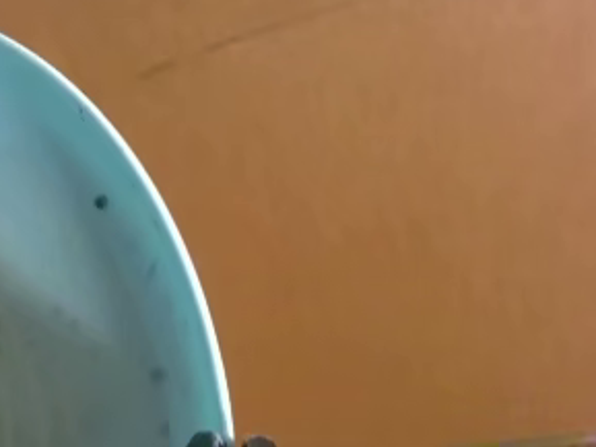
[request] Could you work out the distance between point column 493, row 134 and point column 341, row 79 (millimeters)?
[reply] Around 129 millimetres.
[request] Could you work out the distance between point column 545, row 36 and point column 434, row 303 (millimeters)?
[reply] Around 278 millimetres.
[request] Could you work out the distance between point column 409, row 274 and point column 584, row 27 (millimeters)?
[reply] Around 258 millimetres.
